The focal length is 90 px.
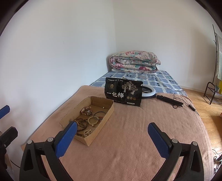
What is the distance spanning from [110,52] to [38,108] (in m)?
1.317

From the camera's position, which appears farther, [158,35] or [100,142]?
[158,35]

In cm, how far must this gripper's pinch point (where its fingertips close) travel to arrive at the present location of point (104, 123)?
27.3

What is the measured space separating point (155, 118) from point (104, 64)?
1.017 metres

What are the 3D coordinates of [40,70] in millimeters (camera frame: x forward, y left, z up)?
(353, 415, 154)

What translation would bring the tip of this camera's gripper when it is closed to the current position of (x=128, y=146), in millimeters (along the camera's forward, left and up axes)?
(154, -63, -155)

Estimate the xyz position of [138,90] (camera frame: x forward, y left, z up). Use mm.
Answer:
(473, -153, 35)

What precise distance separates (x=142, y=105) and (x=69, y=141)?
1.599ft

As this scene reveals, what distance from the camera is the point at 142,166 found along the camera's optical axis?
204 millimetres

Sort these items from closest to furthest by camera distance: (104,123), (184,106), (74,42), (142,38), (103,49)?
(104,123)
(184,106)
(74,42)
(103,49)
(142,38)

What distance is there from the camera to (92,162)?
0.768 ft

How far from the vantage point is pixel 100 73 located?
108.5 cm

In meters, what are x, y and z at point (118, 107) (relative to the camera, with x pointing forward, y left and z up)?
(0.499, -0.041, -0.066)

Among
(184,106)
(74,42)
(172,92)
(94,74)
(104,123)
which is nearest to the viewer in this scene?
(104,123)

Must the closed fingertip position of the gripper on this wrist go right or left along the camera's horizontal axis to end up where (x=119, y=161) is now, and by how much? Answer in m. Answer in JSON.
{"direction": "right", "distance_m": 0.025}

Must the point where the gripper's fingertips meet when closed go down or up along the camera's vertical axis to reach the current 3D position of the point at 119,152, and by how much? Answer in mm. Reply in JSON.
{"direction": "down", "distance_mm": 166}

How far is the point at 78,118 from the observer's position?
1.419 ft

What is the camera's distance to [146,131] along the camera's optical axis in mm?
334

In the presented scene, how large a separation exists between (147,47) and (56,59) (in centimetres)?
152.9

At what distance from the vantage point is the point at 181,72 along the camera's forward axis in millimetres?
1275

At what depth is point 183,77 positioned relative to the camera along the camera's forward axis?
130.7 cm

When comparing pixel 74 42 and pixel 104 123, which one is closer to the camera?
pixel 104 123

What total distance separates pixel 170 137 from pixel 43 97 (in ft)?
2.332

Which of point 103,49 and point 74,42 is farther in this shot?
point 103,49

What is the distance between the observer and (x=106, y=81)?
54.1 centimetres

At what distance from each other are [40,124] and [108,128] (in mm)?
437

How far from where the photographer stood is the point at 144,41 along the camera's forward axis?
127.8 centimetres
